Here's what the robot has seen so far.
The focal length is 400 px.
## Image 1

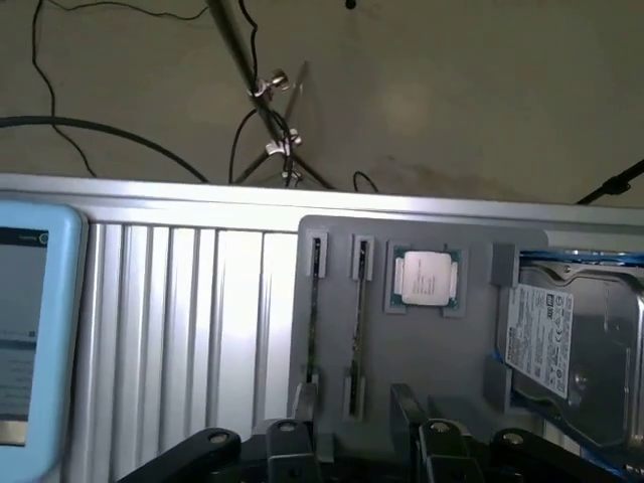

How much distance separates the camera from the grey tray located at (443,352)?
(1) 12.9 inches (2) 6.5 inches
(1) 12.9 inches

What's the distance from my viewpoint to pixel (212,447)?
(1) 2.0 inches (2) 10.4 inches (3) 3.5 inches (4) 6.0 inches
(3) 3.5 inches

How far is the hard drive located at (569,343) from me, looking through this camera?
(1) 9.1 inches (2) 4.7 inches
(1) 9.1 inches

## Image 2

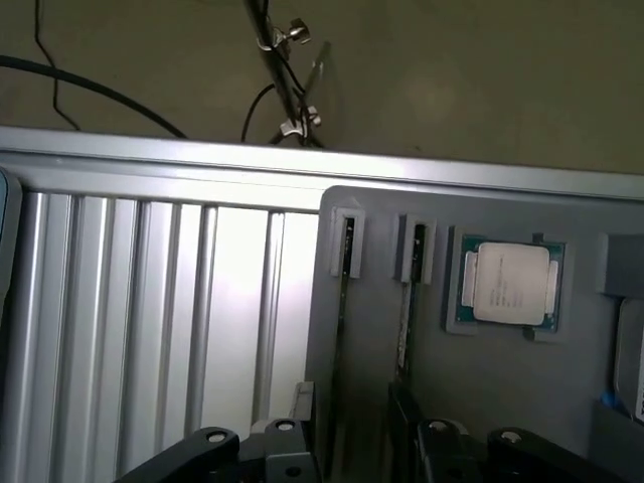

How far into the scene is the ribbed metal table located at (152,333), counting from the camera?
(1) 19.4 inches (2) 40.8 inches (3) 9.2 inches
(3) 9.2 inches

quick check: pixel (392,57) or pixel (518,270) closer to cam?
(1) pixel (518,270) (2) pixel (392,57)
(1) pixel (518,270)

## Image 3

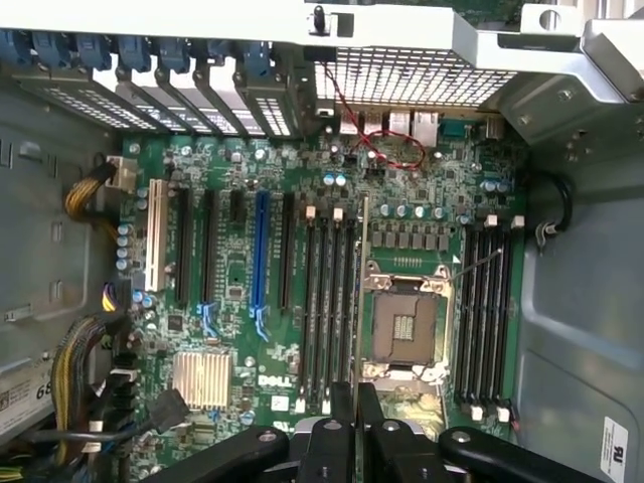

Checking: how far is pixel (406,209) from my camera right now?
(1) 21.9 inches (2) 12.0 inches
(2) 12.0 inches

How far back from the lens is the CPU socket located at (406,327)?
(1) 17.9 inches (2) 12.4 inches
(2) 12.4 inches

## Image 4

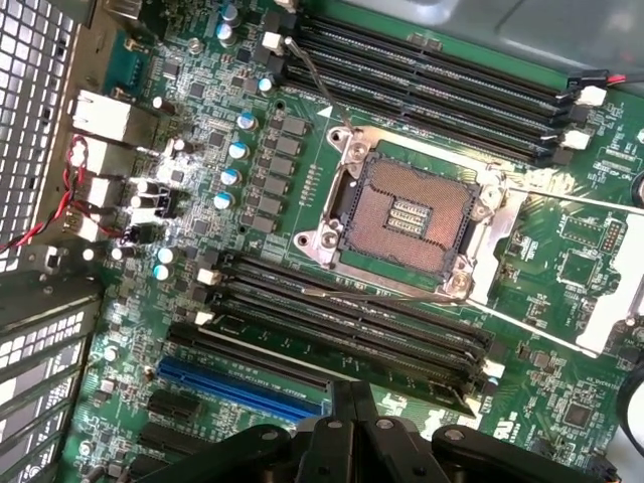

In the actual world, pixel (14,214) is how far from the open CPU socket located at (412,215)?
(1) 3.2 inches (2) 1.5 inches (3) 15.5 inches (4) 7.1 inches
(4) 7.1 inches

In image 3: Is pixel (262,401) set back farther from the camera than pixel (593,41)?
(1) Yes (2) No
(1) Yes

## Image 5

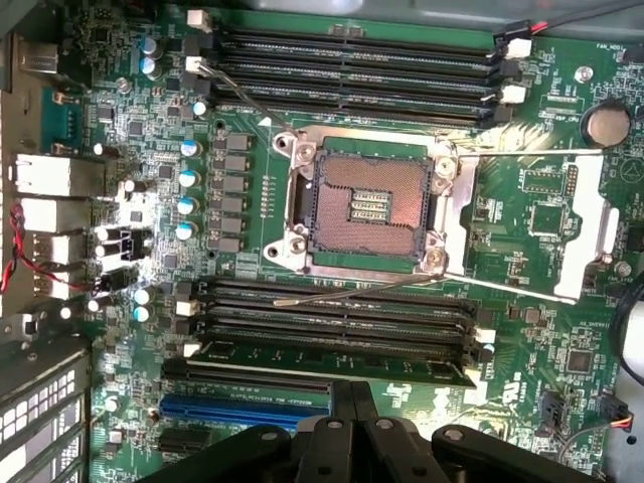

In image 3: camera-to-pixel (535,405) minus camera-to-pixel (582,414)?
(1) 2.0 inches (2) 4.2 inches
(1) 2.0 inches

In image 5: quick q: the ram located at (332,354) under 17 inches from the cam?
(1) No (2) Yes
(2) Yes

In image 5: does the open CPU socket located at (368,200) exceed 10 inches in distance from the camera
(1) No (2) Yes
(1) No

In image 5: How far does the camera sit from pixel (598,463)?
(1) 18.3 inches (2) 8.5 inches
(2) 8.5 inches

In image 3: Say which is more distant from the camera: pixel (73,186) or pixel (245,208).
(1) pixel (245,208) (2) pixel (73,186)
(1) pixel (245,208)

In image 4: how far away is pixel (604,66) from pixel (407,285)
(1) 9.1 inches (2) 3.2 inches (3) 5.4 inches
(3) 5.4 inches

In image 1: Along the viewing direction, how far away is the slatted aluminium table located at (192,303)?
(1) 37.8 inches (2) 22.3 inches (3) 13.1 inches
(3) 13.1 inches

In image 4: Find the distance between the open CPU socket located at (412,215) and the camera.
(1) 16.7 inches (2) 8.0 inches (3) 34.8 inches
(2) 8.0 inches

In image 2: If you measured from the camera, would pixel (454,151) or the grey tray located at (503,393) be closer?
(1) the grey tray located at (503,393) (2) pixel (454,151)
(1) the grey tray located at (503,393)

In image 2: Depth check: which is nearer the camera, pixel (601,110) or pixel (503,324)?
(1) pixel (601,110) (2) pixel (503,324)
(2) pixel (503,324)

